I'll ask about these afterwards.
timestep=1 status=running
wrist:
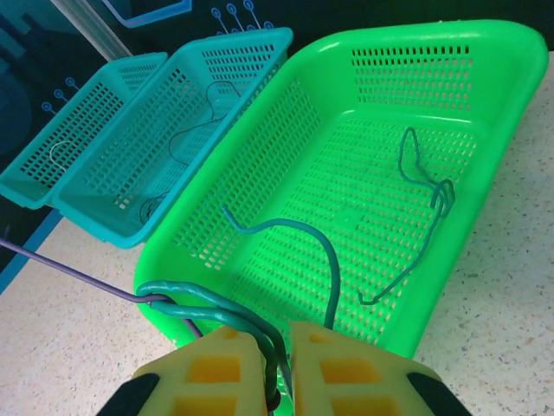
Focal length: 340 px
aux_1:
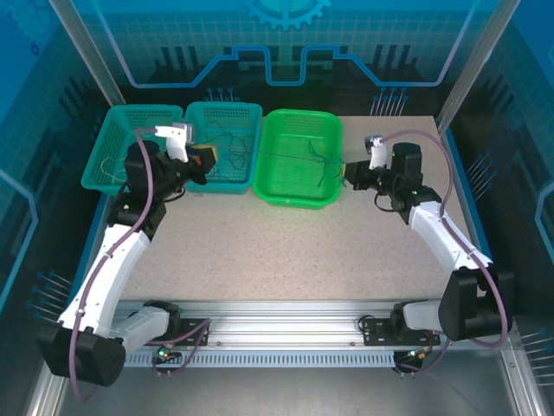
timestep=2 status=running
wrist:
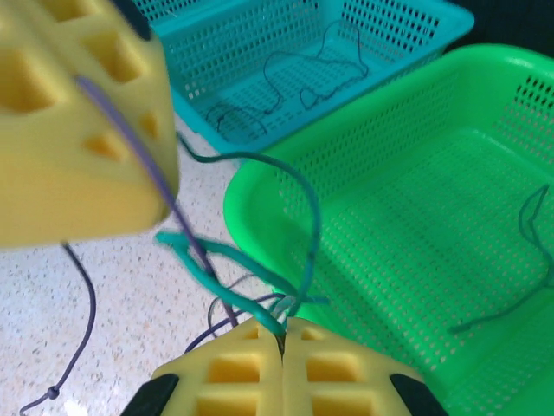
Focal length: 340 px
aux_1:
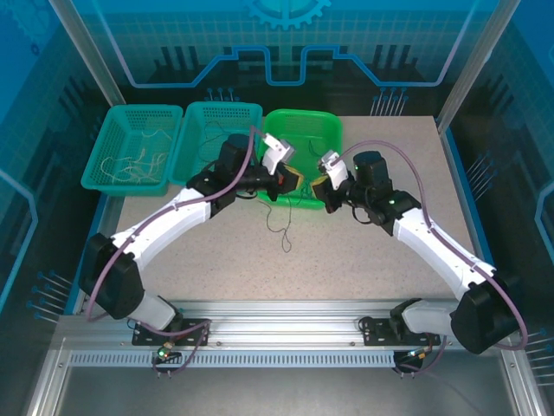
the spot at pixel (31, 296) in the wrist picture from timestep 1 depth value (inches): 22.1
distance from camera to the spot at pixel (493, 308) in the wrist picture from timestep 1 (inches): 10.3
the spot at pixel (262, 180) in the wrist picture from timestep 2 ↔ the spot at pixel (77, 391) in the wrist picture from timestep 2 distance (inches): 9.7
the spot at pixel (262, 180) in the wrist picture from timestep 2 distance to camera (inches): 11.9
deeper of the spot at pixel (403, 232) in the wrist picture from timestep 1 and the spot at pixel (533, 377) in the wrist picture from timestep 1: spot at pixel (403, 232) in the wrist picture from timestep 1
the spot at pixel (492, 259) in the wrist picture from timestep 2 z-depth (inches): 12.9
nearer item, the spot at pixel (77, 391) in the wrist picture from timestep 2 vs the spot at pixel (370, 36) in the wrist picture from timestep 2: spot at pixel (77, 391) in the wrist picture from timestep 2
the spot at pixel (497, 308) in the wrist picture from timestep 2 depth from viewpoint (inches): 11.8
